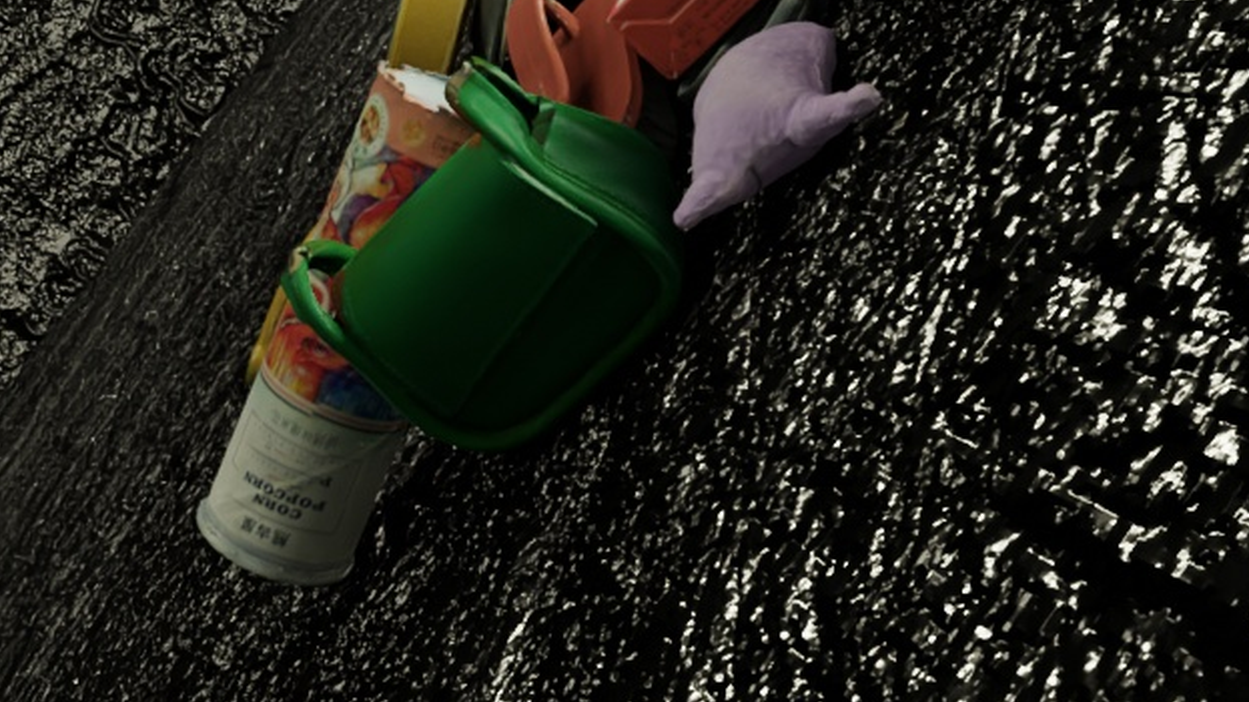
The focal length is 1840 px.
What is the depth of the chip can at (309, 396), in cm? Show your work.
Edges: (444, 76), (265, 578)
Real span across the line of sight ~ 22.4 cm
Span in the image = sqrt((444 - 265)**2 + (578 - 76)**2) = 533 px
Depth = focal length * real span / span in the image = 1840 * 22.4 / 533 = 77.3 cm
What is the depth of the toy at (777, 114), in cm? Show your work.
Edges: (676, 225), (868, 84)
Real span across the line of sight ~ 8.7 cm
Span in the image = sqrt((868 - 676)**2 + (225 - 84)**2) = 238 px
Depth = focal length * real span / span in the image = 1840 * 8.7 / 238 = 67.3 cm
